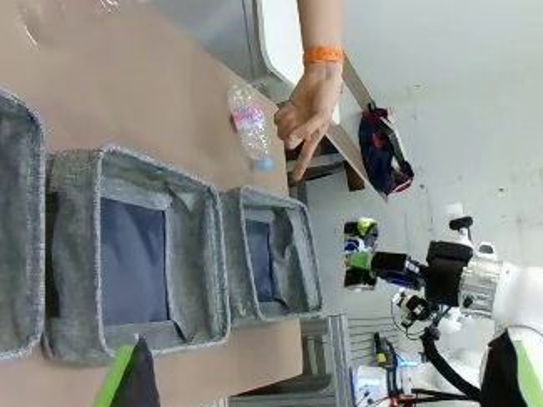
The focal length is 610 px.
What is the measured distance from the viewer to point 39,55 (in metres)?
0.652

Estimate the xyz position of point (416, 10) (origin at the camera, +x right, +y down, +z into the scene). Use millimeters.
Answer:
(681, -907, 2704)

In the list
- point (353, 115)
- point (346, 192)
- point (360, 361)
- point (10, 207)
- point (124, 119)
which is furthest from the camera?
point (346, 192)

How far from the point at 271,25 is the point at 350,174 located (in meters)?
2.156

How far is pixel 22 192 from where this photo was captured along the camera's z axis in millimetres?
512

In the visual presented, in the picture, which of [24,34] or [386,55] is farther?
[386,55]

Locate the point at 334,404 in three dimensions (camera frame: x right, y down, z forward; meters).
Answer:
(0.209, 0.672, 1.945)

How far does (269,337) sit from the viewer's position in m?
1.116

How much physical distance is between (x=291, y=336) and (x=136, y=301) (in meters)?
0.538

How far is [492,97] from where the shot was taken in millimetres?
3413

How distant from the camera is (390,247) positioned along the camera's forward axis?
353.4cm

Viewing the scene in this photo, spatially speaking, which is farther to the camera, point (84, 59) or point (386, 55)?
point (386, 55)

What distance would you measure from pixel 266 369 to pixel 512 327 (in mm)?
465

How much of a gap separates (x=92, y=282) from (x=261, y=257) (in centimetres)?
57.1

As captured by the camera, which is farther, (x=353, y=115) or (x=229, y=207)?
(x=353, y=115)

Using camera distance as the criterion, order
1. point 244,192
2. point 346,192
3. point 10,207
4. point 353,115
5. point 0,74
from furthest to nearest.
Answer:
point 346,192, point 353,115, point 244,192, point 0,74, point 10,207

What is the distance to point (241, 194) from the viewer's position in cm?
94.6

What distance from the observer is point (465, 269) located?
2.720ft

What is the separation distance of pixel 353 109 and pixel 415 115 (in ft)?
3.290

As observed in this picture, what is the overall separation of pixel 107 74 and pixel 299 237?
0.535 metres

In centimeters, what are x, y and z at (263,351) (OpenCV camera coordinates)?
(-1.6, 26.9, 108.5)

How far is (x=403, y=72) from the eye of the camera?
3290 millimetres

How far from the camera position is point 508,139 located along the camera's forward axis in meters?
3.353
